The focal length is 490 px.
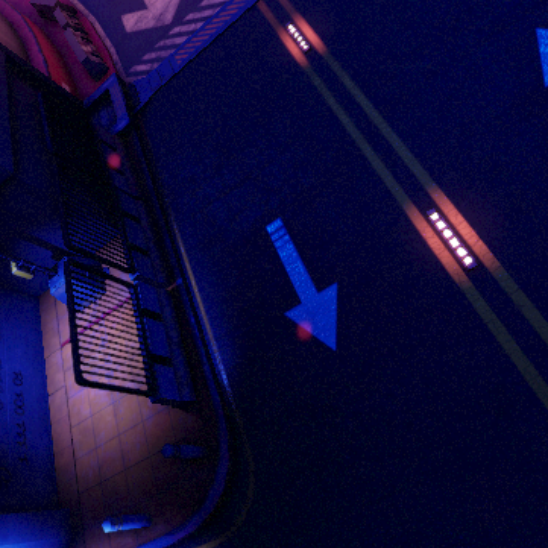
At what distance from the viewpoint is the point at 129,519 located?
8.74 m

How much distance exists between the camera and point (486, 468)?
734 cm

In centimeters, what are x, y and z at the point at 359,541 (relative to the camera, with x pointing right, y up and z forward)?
(115, -387, 778)

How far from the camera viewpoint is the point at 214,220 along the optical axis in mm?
10907

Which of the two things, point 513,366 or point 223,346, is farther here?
point 223,346

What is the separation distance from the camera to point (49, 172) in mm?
10484

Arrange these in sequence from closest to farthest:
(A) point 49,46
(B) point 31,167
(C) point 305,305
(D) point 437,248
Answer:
(D) point 437,248 → (C) point 305,305 → (B) point 31,167 → (A) point 49,46

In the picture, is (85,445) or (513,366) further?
(85,445)

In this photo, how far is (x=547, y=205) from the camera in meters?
7.91

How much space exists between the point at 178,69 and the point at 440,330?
388 inches

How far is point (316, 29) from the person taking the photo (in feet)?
36.5

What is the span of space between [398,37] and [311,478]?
8.47 m

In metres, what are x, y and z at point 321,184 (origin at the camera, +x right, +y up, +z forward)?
(0.86, 1.83, 9.86)

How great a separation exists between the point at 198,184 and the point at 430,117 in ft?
17.2

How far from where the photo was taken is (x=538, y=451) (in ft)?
23.4

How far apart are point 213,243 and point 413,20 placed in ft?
20.0

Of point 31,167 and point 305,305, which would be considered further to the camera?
point 31,167

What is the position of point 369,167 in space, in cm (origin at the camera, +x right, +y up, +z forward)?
(173, 205, 946)

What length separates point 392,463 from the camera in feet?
25.8

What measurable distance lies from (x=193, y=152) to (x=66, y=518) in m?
8.71

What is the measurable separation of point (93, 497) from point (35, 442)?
1.92m

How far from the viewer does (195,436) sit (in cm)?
932

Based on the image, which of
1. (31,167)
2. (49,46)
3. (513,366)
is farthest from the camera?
(49,46)
